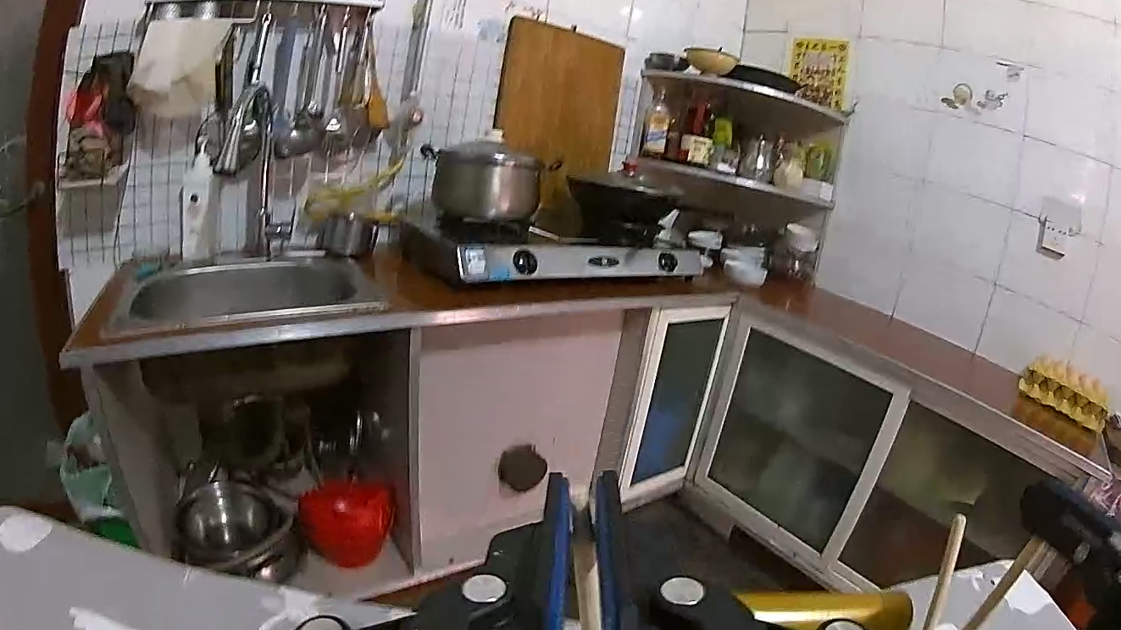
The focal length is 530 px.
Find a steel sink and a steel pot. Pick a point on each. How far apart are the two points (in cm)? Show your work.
Steel sink: pixel (243, 288), depth: about 88.9 cm
Steel pot: pixel (486, 182), depth: about 104.3 cm
Difference in the image plane: about 53.2 cm
Depth difference = 104.3 - 88.9 = 15.4 cm
Distance = sqrt(difference in the image plane^2 + depth difference^2) = sqrt(53.2^2 + 15.4^2) = 55.4 cm
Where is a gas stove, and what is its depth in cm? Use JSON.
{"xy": [557, 258], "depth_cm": 107.6}
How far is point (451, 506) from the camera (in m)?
1.13
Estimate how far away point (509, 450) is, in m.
1.19
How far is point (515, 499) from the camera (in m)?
1.27
